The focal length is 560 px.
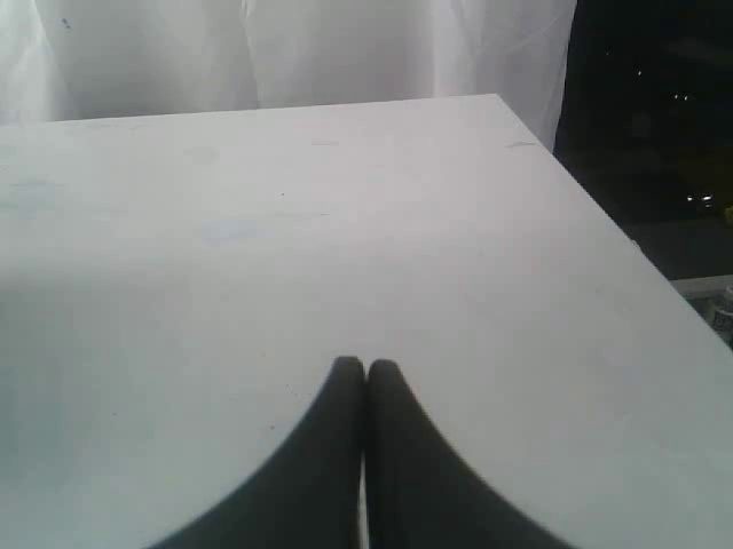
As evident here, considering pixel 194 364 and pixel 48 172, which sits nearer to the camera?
pixel 194 364

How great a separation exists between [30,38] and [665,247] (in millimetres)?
1552

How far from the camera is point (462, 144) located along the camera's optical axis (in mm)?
602

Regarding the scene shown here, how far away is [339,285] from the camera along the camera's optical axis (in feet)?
1.320

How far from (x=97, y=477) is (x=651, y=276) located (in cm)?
36.3

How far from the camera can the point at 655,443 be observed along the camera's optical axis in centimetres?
28.3

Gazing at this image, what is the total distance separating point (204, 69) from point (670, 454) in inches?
26.81

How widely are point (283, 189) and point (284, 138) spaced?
0.414 feet

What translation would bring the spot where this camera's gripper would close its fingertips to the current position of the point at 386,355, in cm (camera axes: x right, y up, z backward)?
(1.3, -3.1, -22.2)

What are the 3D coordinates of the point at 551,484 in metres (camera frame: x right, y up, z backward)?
(0.087, -0.109, -0.267)

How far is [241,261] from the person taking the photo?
1.417ft

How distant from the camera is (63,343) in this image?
0.362m

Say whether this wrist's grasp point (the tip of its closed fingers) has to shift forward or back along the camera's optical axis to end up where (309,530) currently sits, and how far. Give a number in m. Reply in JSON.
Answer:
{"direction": "back", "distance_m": 0.060}

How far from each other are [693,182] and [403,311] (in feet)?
6.501

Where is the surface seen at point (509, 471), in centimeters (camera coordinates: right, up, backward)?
(6.9, -10.6, -27.3)

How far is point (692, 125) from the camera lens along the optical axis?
1.986m

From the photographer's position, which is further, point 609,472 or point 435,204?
point 435,204

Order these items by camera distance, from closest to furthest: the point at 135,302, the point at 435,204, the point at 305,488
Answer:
the point at 305,488 < the point at 135,302 < the point at 435,204

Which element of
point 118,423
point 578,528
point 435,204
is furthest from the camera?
point 435,204

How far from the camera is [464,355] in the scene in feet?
1.112

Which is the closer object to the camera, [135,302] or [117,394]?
[117,394]

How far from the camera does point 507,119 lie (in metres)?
0.658

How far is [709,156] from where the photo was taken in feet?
6.624

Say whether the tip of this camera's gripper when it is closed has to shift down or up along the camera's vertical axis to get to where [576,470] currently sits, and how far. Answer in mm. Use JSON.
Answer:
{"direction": "down", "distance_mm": 73}

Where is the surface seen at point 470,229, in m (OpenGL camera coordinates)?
(0.085, 0.018, -0.458)

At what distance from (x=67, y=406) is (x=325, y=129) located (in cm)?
42.4

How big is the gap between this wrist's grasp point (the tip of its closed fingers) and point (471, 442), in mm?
188
